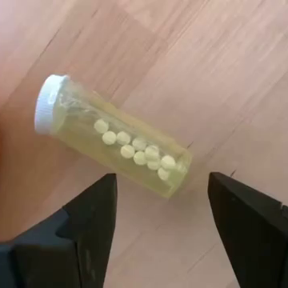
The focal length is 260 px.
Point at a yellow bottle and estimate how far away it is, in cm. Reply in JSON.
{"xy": [114, 147], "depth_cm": 10.8}
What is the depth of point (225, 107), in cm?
11.3
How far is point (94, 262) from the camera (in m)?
0.073
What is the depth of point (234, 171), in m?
0.115
